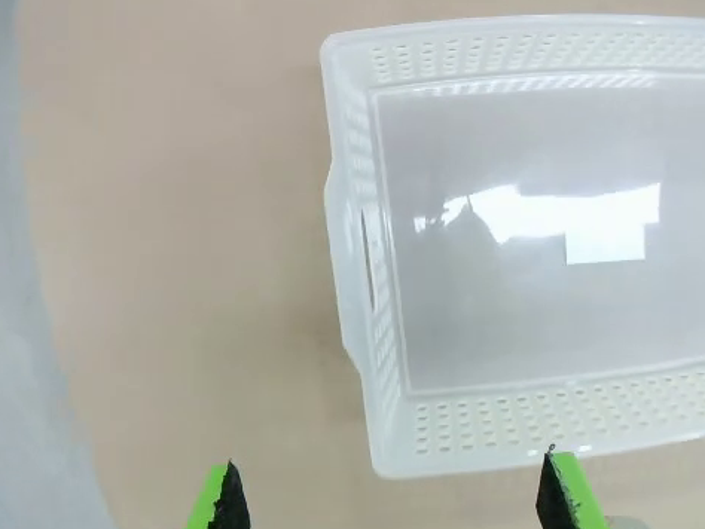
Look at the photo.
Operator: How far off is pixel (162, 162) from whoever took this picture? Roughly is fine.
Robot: ~32 cm
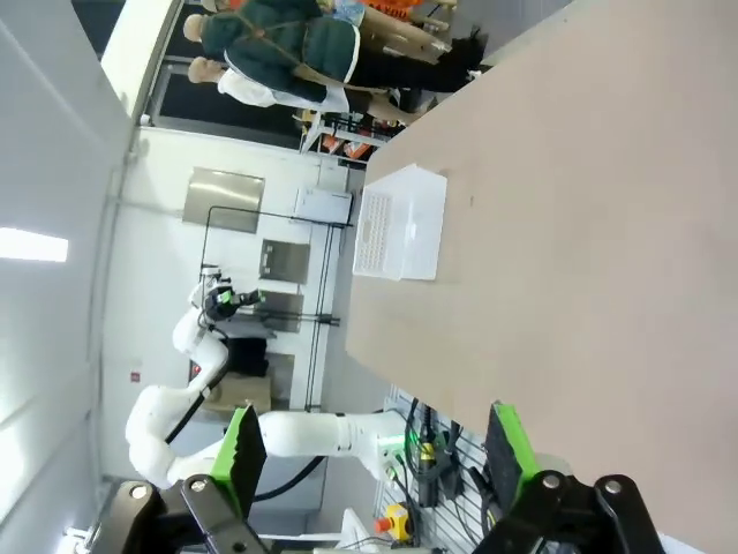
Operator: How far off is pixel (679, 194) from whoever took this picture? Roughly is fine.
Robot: ~31 cm
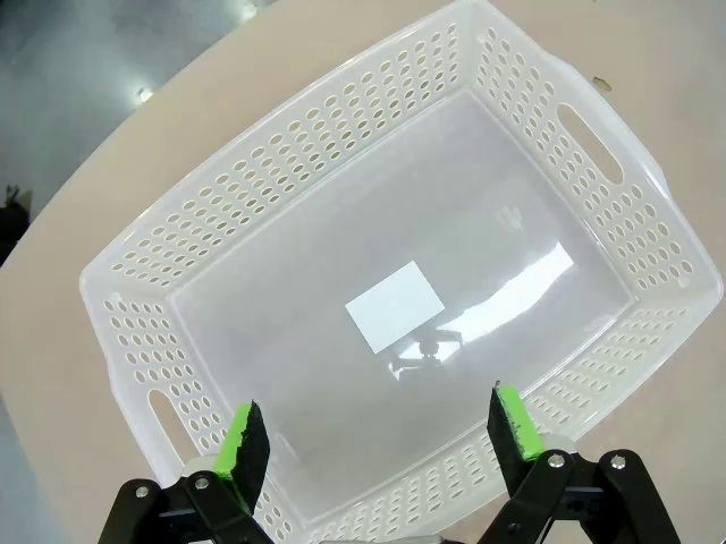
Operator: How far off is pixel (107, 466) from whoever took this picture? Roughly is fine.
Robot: ~26 cm
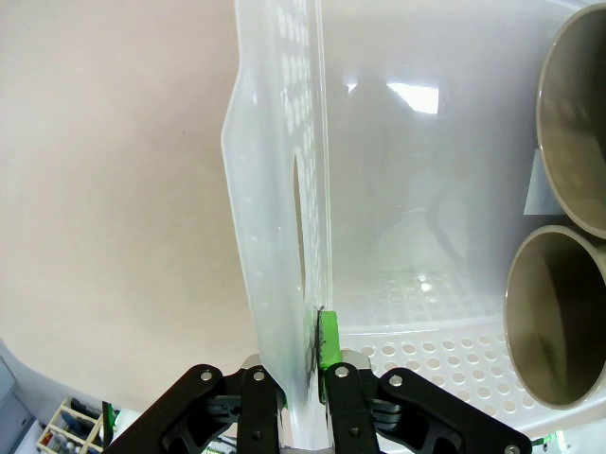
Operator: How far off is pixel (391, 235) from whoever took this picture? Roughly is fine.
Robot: ~19 cm
